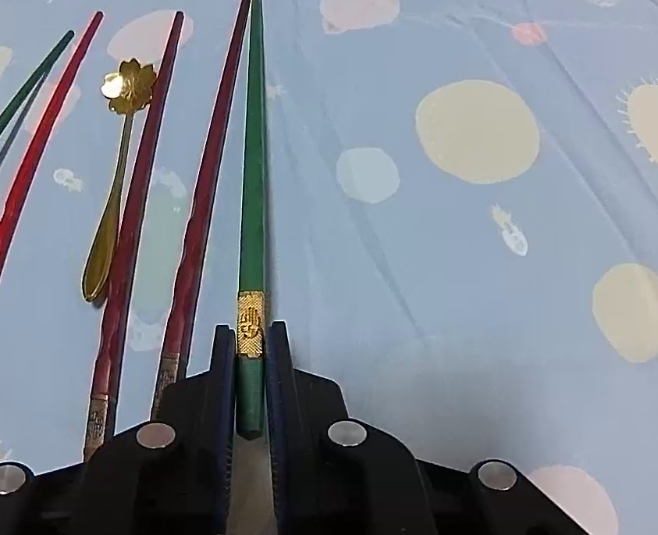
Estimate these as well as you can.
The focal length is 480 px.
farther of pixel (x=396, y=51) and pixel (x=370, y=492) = pixel (x=396, y=51)
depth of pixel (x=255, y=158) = 0.178 metres
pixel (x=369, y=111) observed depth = 0.187 metres
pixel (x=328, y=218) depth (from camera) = 0.167 metres
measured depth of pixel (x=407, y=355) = 0.145 metres
